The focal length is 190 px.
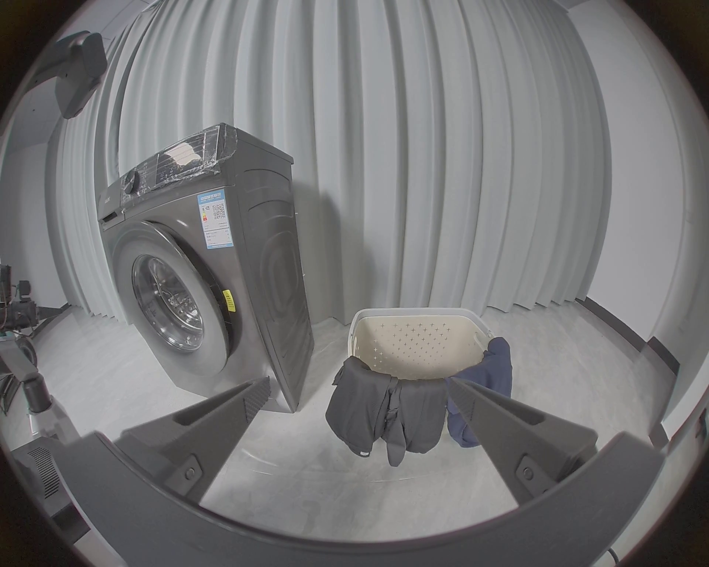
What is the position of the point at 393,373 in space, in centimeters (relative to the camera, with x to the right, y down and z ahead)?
(14.7, 34.3, 68.6)

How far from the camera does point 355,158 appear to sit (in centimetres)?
75.3

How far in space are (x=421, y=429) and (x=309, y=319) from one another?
2.015 ft

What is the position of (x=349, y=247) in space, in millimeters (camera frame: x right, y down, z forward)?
(-25, -171, 896)

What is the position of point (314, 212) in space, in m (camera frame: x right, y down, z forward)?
(-0.190, -0.335, 0.862)

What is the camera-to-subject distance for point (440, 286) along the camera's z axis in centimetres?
102.7

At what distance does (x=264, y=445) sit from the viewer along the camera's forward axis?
18.65 inches

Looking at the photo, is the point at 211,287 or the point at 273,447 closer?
the point at 211,287

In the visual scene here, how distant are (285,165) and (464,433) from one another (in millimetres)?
930

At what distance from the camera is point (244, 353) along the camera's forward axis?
1.480 ft

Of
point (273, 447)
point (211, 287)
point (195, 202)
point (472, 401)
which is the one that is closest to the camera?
point (472, 401)

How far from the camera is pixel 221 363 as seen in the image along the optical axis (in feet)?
1.352

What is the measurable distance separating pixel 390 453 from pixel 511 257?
45.85 inches

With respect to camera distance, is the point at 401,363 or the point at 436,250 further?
the point at 436,250

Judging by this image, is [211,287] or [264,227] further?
[264,227]

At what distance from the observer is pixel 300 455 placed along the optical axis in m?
0.457

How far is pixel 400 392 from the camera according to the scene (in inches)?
13.77

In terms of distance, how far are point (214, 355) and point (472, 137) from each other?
1251 millimetres

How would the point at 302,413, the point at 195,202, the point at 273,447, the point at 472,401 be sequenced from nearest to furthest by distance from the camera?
the point at 472,401 < the point at 195,202 < the point at 273,447 < the point at 302,413

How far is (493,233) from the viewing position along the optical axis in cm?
85.9

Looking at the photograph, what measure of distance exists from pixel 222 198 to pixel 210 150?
92 millimetres

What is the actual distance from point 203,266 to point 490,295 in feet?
4.678

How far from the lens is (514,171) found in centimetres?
76.4
